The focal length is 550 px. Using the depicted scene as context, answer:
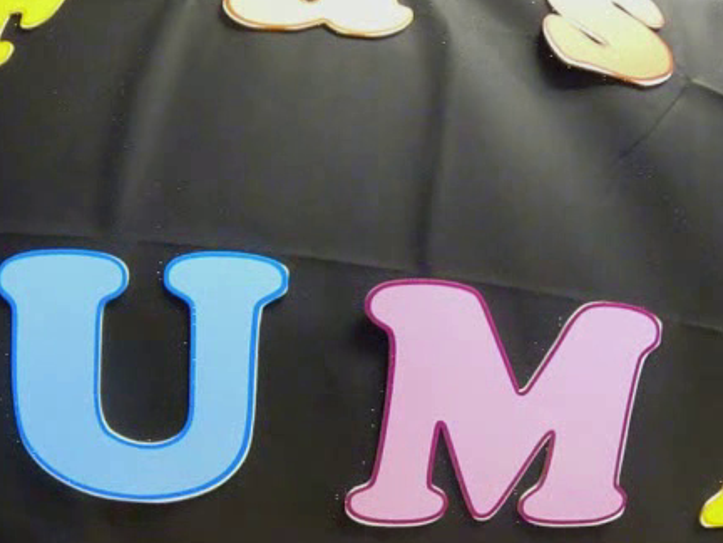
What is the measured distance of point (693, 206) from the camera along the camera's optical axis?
633 millimetres

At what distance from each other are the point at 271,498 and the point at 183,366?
7.55 inches

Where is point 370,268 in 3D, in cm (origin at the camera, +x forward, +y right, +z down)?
(57.6, 1.0, -0.4)

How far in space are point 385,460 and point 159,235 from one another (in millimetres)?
373

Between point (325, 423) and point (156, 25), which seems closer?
point (325, 423)

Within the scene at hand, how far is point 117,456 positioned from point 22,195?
378 millimetres

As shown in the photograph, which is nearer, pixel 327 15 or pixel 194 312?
pixel 194 312

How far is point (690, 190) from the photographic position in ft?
2.097

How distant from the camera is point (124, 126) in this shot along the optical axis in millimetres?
590

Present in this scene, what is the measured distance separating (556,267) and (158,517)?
56.3cm

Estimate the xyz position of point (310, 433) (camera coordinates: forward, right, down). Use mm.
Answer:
(539, -54, 193)

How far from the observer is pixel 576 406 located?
564mm

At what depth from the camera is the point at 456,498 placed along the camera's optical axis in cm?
54.3

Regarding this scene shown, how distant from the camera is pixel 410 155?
23.98 inches

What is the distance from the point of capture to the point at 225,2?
649 mm

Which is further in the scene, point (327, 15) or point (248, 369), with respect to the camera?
point (327, 15)

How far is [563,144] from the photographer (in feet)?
2.087

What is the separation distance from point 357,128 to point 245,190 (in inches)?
6.04

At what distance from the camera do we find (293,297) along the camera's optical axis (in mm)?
564

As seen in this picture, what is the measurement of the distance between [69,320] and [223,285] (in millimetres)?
181

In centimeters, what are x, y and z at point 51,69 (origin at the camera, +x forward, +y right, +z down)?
(61.0, -40.9, -34.9)
